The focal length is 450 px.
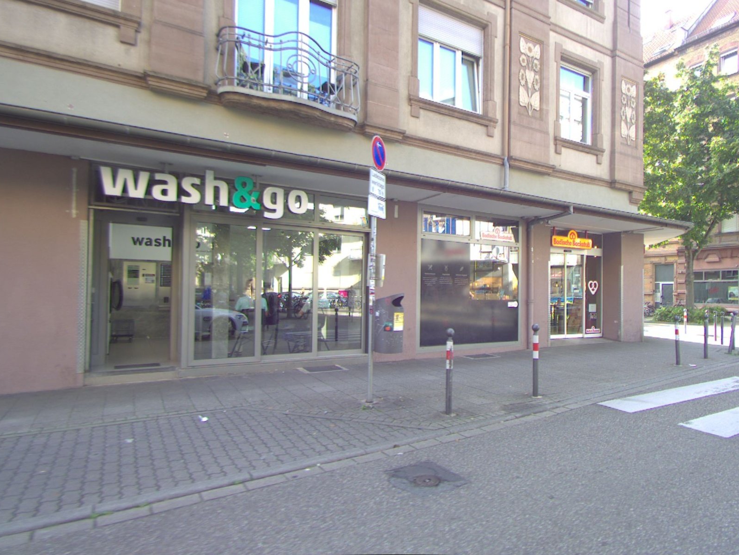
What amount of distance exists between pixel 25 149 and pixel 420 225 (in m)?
7.22

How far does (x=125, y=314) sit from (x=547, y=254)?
10162 mm

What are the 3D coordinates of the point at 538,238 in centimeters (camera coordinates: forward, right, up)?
(1059, 404, 88)

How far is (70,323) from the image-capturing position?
249 inches

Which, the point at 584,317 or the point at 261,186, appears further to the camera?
the point at 584,317

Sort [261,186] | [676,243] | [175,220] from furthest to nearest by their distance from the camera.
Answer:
[676,243], [175,220], [261,186]

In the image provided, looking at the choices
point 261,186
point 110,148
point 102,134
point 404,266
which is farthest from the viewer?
point 404,266

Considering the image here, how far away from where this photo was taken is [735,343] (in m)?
12.0

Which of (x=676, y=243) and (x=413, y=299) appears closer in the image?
(x=413, y=299)

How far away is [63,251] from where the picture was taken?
634 centimetres

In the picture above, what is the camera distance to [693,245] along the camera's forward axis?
1034 inches

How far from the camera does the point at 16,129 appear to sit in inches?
216

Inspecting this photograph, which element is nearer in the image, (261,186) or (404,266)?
(261,186)

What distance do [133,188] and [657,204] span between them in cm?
2355

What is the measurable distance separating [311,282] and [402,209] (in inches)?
90.2

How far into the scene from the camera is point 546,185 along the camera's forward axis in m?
11.0

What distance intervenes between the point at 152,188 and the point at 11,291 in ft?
6.86

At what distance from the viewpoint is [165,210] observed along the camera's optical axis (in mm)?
6923

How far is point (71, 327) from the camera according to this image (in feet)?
20.7

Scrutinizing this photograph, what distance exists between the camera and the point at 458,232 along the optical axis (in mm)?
9460

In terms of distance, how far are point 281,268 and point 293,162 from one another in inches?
324

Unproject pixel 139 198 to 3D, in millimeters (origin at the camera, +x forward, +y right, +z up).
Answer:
(7354, -3562, 1177)

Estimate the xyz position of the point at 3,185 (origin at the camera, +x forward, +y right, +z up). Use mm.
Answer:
(6060, -4588, 1115)
